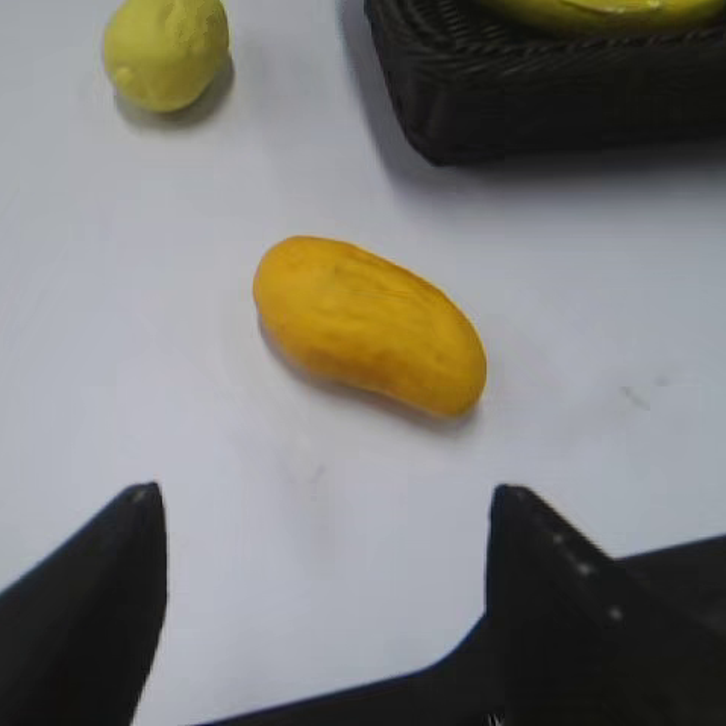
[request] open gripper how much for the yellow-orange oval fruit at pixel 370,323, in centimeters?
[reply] approximately 6.1 cm
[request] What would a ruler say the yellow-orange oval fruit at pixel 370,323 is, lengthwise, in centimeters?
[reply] approximately 11.3 cm
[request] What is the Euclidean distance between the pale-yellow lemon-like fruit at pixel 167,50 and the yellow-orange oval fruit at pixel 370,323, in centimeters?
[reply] approximately 19.0 cm
